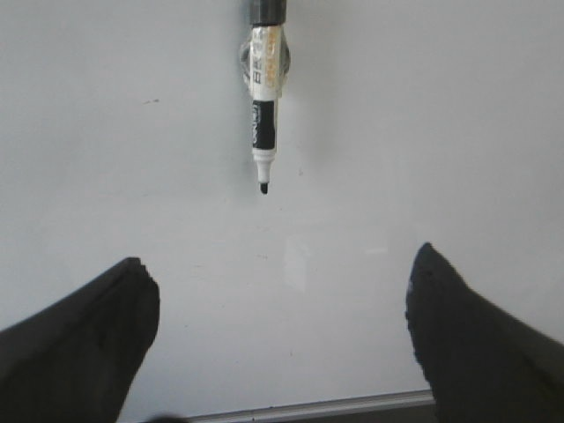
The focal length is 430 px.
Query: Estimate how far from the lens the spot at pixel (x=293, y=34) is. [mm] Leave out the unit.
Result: 259
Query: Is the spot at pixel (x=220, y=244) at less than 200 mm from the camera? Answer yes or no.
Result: No.
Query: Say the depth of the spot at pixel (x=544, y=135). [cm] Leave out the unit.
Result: 29.6
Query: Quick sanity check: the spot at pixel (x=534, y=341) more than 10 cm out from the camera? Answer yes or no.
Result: No.
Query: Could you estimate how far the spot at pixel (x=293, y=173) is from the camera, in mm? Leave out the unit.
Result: 294
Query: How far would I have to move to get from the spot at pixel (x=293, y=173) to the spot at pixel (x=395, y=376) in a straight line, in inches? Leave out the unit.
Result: 8.6
